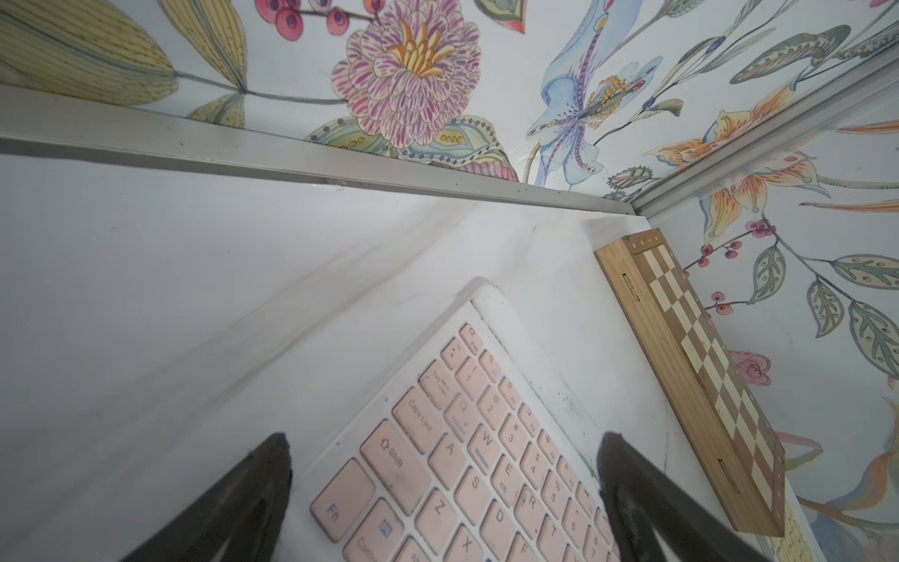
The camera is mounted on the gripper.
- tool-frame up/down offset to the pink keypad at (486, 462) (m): down by 0.047
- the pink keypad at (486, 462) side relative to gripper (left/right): right
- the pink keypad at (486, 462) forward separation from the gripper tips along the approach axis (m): 0.028
